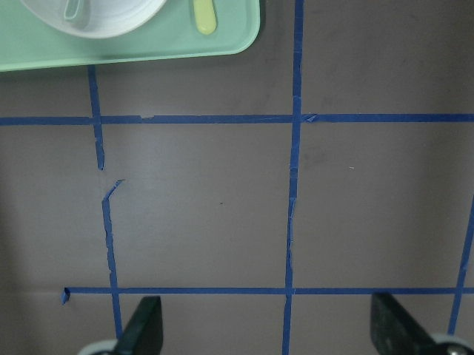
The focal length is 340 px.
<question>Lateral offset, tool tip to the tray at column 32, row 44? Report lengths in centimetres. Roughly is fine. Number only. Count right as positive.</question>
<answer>-25</answer>
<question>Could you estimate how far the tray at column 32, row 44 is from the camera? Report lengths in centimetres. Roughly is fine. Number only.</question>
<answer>40</answer>
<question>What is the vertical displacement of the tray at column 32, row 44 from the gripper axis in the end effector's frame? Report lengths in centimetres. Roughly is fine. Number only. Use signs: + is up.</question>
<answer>19</answer>
